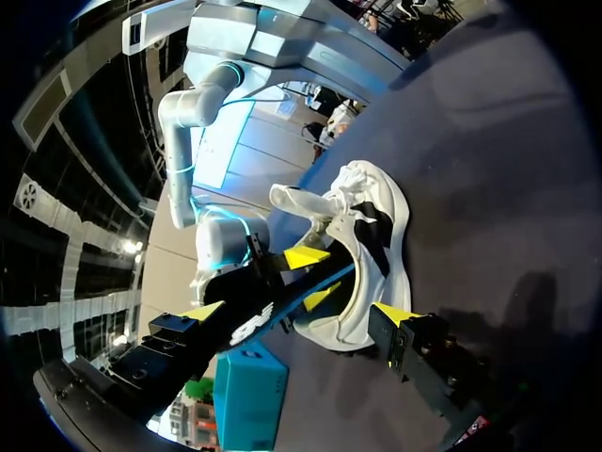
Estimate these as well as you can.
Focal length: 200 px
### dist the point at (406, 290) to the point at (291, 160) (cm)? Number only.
268.5

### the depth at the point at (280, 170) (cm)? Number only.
257.7

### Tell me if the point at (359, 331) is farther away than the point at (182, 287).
no

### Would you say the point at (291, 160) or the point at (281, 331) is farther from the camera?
point at (291, 160)

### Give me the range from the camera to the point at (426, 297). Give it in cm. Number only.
17.8

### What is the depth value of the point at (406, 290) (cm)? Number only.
19.4

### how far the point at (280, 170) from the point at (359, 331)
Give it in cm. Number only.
258.6

